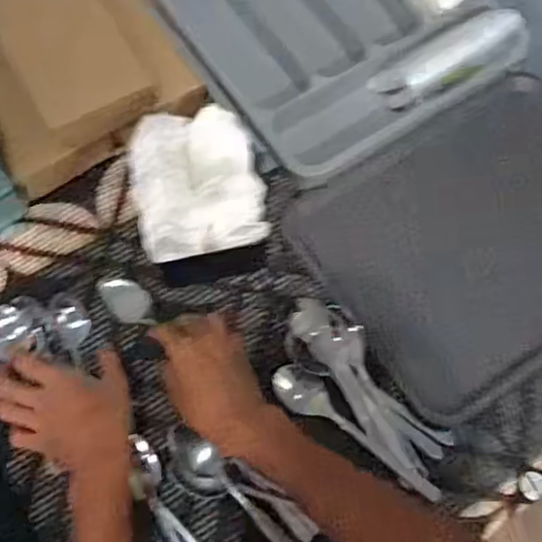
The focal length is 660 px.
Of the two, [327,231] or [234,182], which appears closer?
[234,182]

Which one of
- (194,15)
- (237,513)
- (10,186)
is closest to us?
(237,513)

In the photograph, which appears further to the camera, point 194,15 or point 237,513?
point 194,15

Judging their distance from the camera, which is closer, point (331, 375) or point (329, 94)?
point (331, 375)

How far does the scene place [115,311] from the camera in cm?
63.9

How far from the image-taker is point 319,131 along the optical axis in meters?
0.70

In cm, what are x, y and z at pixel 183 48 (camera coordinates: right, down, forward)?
(-9.5, -24.1, 72.8)

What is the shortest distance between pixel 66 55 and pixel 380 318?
0.42 m

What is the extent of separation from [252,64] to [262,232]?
0.764 ft

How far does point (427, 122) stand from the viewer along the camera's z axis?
0.72 m

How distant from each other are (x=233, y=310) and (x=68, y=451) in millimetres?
209

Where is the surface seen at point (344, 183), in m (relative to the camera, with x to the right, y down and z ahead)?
(0.079, -0.094, 0.709)

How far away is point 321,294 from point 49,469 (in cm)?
31.0

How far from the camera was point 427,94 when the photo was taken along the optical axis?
27.89 inches

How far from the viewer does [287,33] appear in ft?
2.50

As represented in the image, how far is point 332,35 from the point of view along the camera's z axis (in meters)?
0.76

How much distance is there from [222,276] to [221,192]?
0.12 m

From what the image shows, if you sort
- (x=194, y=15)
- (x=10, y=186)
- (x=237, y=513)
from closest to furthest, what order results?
(x=237, y=513), (x=10, y=186), (x=194, y=15)

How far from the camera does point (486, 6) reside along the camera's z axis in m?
0.73

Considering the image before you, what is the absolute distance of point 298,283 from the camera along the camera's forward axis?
679mm

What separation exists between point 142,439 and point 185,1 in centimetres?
48.5

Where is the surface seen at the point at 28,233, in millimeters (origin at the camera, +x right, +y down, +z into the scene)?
(-255, -39, 702)

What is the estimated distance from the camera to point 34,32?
674 millimetres
